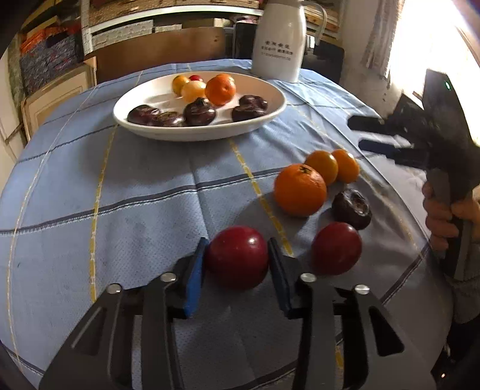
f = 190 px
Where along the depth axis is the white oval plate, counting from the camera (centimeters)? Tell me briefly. The depth is 27.8 cm.
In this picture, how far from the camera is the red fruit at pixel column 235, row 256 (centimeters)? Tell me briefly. Around 9.6 cm.
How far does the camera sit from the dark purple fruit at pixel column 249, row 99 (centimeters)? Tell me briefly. 23.3 cm from the camera.
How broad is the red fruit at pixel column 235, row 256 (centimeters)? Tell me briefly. About 3.7 cm, judging by the image.
